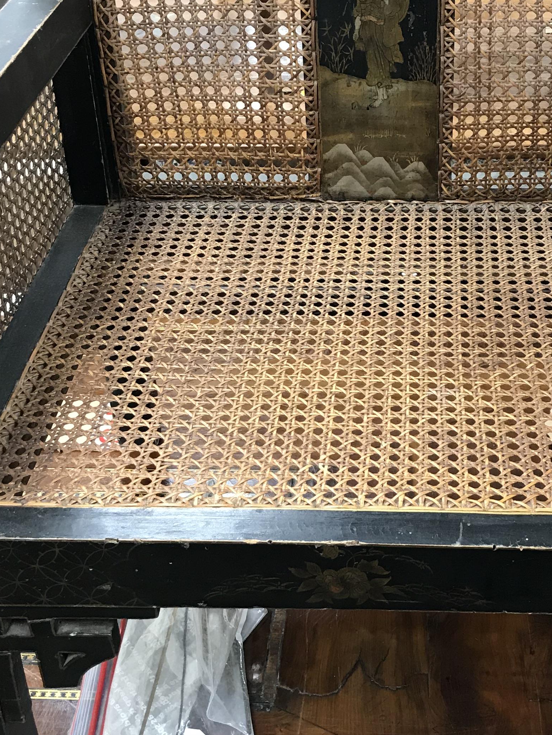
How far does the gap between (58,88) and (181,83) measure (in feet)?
0.46

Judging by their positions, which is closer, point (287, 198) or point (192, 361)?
point (192, 361)

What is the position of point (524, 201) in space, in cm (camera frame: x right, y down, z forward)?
(29, -20, 132)

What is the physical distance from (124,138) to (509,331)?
51cm

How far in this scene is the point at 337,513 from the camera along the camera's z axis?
941 mm

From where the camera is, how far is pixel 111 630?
1029 millimetres

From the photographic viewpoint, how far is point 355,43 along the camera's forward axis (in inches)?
49.3

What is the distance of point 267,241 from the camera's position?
1.27 meters

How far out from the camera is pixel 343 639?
140cm

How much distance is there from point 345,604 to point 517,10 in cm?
68

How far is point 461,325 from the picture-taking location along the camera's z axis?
1.13 metres

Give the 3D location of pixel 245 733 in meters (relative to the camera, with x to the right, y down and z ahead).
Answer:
(-0.03, 0.40, 1.27)

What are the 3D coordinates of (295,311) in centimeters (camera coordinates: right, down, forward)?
(2, -6, 117)

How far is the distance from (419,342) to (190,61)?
437mm

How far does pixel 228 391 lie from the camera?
1.07 m

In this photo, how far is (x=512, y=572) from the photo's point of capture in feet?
3.00

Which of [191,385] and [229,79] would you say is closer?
[191,385]

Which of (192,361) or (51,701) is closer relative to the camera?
(192,361)

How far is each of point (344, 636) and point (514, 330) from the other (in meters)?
0.48

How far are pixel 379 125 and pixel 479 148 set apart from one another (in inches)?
4.7

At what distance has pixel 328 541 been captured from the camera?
36.3 inches
